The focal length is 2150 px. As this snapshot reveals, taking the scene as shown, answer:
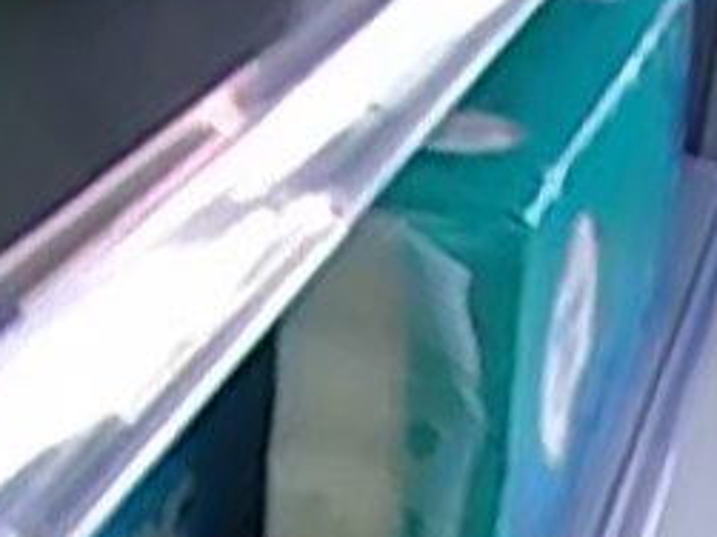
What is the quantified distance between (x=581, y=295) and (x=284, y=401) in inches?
10.84

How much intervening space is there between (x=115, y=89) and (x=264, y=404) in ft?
1.274

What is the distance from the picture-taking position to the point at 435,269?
111.3 centimetres

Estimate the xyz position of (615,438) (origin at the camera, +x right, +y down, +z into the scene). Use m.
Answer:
(0.177, 0.117, 1.480)

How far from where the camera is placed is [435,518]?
3.866 ft

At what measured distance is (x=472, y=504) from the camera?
119.1 cm

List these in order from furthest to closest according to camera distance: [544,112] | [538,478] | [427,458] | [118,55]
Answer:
1. [544,112]
2. [538,478]
3. [427,458]
4. [118,55]

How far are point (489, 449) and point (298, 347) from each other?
128 millimetres

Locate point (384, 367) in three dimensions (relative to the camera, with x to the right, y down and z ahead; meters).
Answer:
(0.014, 0.052, 1.142)

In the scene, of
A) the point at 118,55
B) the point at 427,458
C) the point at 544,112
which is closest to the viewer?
the point at 118,55

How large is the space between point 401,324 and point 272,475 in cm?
13.1

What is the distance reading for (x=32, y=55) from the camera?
0.815m

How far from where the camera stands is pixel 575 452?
136.9 centimetres

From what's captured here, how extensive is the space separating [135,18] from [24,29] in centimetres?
4.4

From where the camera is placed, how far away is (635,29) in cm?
167.0

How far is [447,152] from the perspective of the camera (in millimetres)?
1267

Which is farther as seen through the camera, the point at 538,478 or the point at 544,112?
the point at 544,112

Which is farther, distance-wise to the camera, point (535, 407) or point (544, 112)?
point (544, 112)

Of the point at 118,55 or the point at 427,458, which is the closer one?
the point at 118,55

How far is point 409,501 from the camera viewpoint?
117.6 cm

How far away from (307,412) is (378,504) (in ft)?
0.210

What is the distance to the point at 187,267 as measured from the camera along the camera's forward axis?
1.997ft

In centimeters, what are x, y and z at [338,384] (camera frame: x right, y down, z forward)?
(-1.0, 6.1, 115.0)
